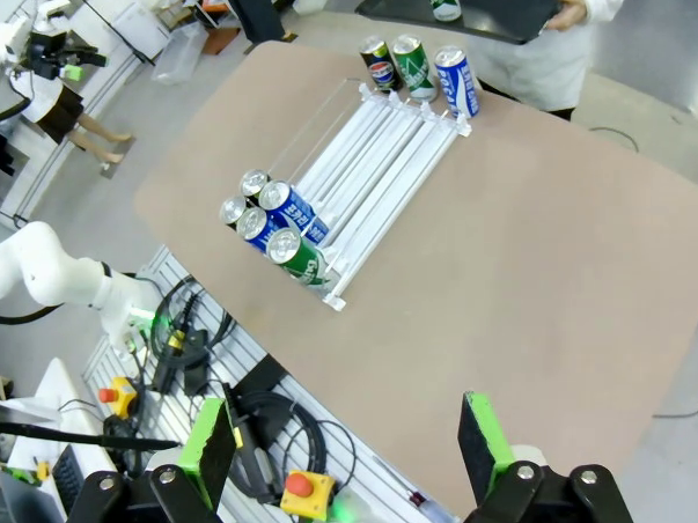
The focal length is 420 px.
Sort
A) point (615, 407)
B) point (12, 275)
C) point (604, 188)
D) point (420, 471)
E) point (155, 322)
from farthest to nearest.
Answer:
1. point (155, 322)
2. point (12, 275)
3. point (604, 188)
4. point (420, 471)
5. point (615, 407)

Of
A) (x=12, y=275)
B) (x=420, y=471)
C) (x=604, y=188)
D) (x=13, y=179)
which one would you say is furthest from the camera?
(x=13, y=179)

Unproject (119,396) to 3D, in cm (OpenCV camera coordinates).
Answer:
(-56.1, 32.5, 88.5)

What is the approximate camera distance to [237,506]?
0.73 metres

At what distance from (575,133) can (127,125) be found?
3.65 m

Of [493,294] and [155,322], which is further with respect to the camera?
[155,322]

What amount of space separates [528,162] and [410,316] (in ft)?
1.01

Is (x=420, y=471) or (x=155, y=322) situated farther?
(x=155, y=322)

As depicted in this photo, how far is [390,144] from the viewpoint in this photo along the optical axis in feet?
2.38

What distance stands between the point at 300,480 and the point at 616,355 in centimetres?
51.3

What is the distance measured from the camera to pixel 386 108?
30.18 inches

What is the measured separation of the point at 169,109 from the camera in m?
2.97

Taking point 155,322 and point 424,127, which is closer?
point 424,127

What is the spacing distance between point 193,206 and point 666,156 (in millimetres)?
1735

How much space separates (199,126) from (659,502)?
1.82 meters

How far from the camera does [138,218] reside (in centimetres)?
260.0

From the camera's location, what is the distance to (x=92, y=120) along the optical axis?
269.6 centimetres

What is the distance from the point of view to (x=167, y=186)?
0.97m

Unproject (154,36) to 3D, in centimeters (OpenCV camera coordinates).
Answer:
(-183.5, -212.8, 327.7)

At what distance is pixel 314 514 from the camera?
1.963 feet

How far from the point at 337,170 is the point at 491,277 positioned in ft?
1.12

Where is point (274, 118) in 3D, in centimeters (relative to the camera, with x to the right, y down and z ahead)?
(-16.6, -32.0, 89.6)

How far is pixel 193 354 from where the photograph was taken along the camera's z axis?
89.4cm
